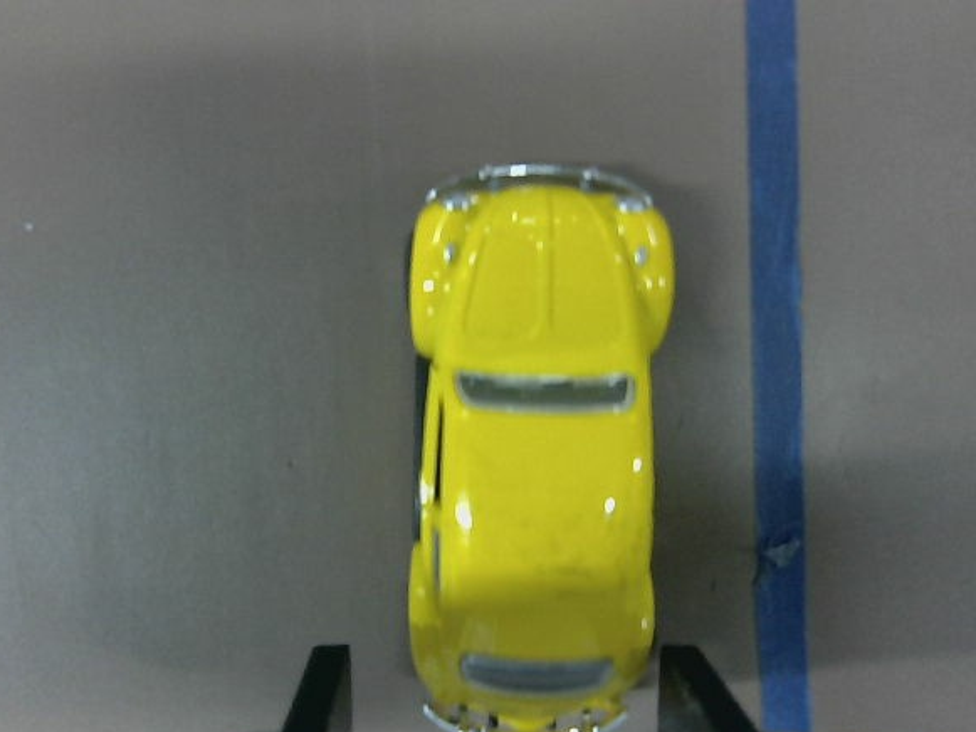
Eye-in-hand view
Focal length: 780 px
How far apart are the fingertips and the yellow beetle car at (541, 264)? 9 centimeters
